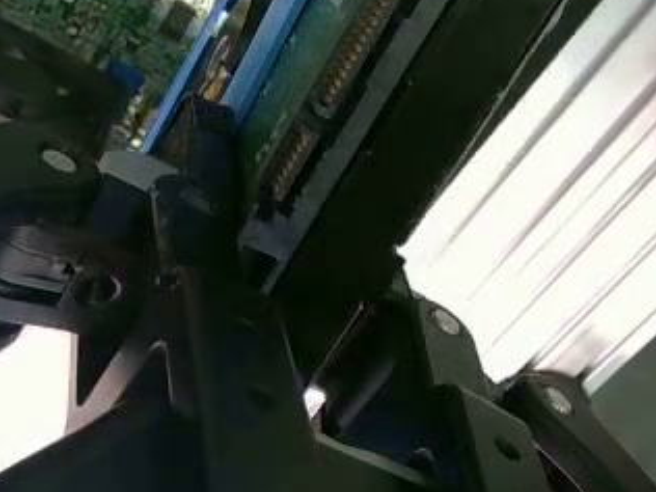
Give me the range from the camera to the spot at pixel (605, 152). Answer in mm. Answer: 546 mm.
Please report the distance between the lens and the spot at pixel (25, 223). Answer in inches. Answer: 3.9 in.
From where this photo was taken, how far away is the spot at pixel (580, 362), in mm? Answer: 640 mm.
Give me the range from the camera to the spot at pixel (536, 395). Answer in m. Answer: 0.122 m.
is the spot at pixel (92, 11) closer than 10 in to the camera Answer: Nope.
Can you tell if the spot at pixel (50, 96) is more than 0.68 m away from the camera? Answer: Nope.
